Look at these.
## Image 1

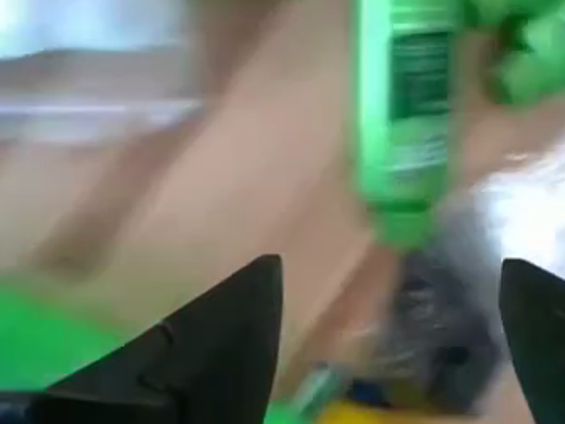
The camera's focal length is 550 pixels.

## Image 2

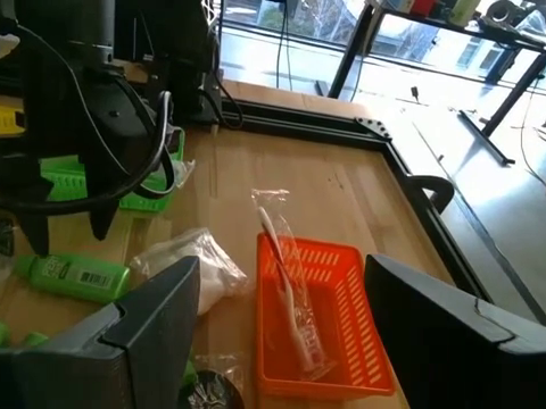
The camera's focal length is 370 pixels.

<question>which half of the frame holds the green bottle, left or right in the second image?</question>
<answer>left</answer>
